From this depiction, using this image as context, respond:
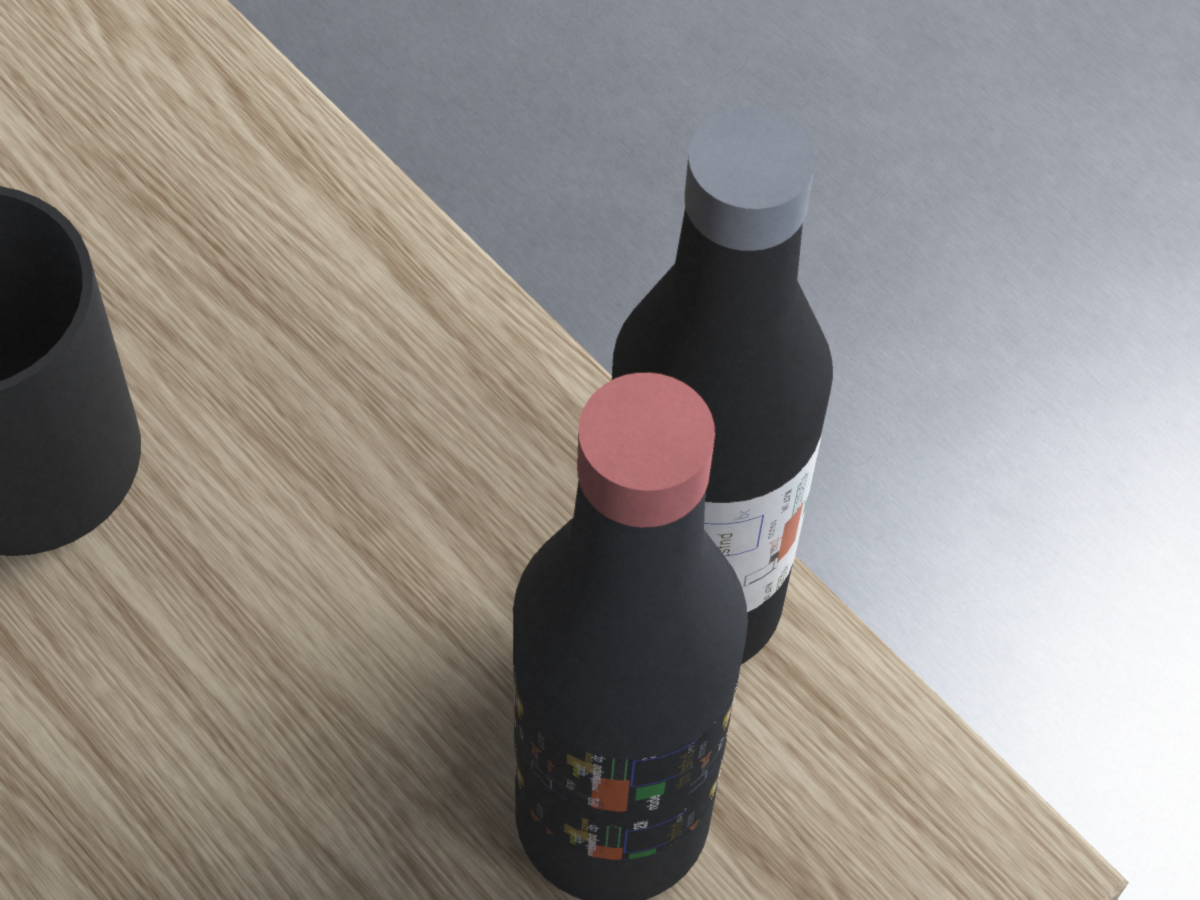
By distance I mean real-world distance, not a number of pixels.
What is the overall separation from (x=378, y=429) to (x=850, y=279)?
95.1 cm

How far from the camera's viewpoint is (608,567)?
20.90 inches

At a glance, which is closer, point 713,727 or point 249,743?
point 713,727

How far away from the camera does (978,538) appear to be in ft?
5.160

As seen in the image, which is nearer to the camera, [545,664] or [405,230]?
[545,664]

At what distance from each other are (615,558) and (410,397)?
0.262 meters

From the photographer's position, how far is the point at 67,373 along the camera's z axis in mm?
675

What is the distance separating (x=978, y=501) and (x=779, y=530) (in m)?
0.955

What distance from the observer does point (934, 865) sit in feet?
2.288

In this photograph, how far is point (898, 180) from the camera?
172.2cm

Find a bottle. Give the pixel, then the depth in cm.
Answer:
(626, 653), 55.3 cm

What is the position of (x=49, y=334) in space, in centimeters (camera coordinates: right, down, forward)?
(-18.3, -3.8, 76.0)

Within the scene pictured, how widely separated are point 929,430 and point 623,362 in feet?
3.367

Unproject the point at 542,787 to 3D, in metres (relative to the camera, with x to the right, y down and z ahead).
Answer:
(-0.016, 0.093, 0.631)

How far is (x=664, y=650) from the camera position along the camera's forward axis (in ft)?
1.817

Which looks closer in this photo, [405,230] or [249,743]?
[249,743]

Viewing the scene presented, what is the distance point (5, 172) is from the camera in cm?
81.7

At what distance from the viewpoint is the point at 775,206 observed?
53.4cm
